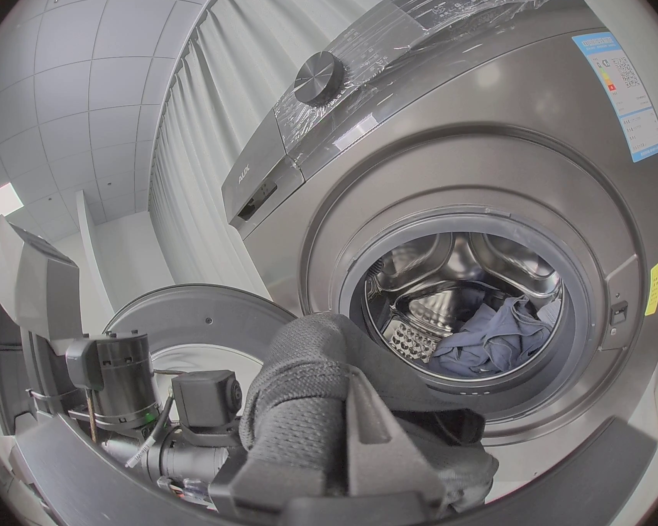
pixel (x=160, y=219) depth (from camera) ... 279 cm
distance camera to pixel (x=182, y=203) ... 182 cm
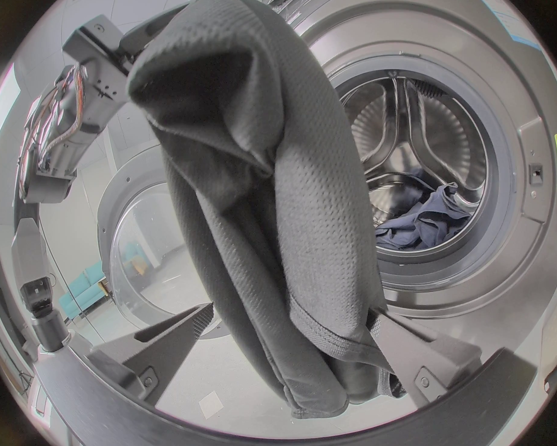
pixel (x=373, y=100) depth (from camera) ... 32 cm
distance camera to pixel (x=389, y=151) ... 34 cm
